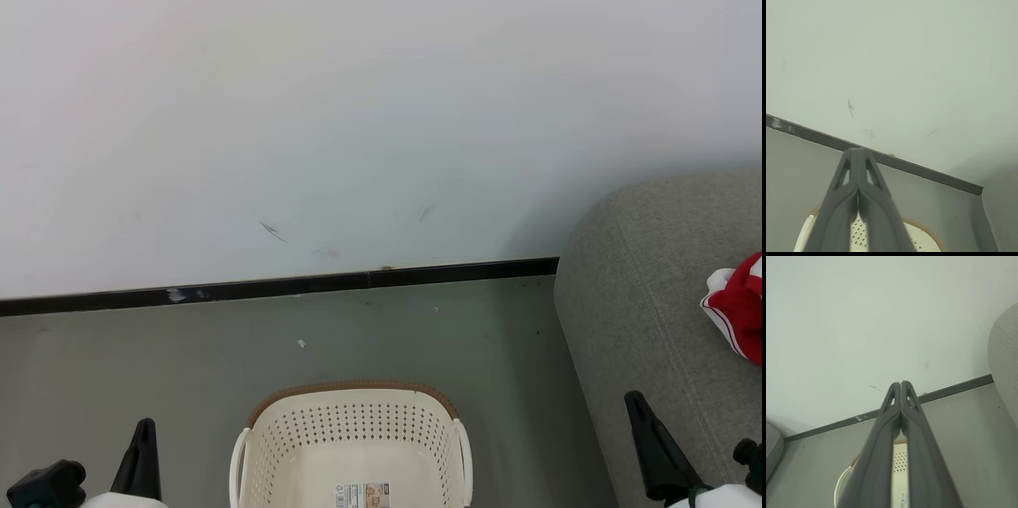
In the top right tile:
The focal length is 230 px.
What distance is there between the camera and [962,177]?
828 millimetres

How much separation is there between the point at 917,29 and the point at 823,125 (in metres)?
0.38

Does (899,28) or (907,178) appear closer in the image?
(899,28)

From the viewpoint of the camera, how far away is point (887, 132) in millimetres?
703

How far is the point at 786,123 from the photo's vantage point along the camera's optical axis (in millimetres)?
679

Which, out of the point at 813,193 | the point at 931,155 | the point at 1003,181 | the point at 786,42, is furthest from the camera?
the point at 931,155

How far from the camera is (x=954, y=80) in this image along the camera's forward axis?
0.59m

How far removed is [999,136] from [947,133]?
0.487 ft

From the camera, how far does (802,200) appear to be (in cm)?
56.3

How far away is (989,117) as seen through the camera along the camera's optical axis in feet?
2.17

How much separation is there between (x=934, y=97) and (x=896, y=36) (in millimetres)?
193

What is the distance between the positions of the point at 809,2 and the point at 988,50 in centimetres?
41.3

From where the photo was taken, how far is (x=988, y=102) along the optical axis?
2.076 ft

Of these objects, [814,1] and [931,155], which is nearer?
[814,1]

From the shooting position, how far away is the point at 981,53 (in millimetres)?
549

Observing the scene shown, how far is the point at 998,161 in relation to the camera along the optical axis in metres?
0.77

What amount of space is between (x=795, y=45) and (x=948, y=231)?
2.188ft

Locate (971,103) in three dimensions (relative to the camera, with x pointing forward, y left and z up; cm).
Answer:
(63.5, -20.8, 6.0)

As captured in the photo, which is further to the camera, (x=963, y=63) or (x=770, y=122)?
(x=770, y=122)

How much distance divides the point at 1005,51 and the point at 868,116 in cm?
37.3

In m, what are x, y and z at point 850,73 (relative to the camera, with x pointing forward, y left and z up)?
(0.578, 0.105, 0.136)

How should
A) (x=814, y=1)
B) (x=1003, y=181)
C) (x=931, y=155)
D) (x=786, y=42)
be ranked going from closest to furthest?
(x=814, y=1) → (x=786, y=42) → (x=1003, y=181) → (x=931, y=155)

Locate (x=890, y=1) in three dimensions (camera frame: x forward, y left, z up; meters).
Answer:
(0.476, 0.003, 0.261)
